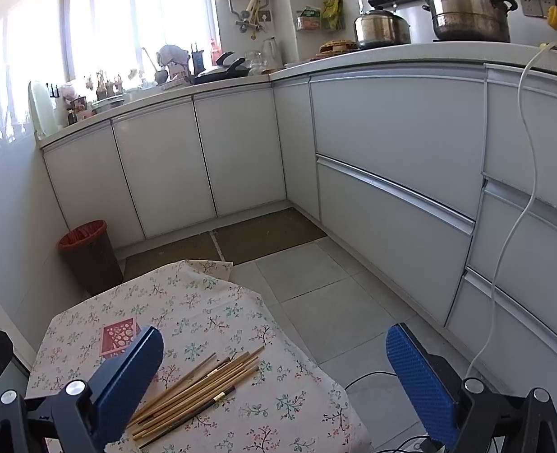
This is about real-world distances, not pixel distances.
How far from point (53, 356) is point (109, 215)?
900 mm

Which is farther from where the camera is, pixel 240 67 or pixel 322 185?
pixel 240 67

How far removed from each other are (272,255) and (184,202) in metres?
0.536

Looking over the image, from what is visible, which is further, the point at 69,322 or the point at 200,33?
the point at 200,33

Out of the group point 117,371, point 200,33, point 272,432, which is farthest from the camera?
point 200,33

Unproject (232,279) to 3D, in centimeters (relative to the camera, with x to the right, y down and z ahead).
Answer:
(-14.6, 16.5, 85.1)

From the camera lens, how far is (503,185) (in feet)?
1.281

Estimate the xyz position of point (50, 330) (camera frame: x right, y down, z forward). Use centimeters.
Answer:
(-63.0, 26.8, 53.1)

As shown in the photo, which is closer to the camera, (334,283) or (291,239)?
(334,283)

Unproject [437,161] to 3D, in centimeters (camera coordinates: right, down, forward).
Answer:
(36.0, -15.5, 54.6)

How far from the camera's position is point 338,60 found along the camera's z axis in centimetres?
72.8

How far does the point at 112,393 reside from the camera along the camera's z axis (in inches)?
2.47

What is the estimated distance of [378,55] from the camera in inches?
22.52

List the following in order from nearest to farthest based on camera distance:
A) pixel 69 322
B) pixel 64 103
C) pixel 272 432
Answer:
pixel 272 432 → pixel 69 322 → pixel 64 103

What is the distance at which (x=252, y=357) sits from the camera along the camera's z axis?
45.7cm

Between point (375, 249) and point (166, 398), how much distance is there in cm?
76.0

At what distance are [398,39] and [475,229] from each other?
77.7cm

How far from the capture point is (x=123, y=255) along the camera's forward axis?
133.3 cm

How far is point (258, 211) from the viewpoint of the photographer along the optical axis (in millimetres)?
1555

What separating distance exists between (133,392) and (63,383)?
0.583 metres

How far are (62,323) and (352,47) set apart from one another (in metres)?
1.674

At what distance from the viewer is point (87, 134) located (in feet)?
3.360

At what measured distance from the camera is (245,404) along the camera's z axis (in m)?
0.370
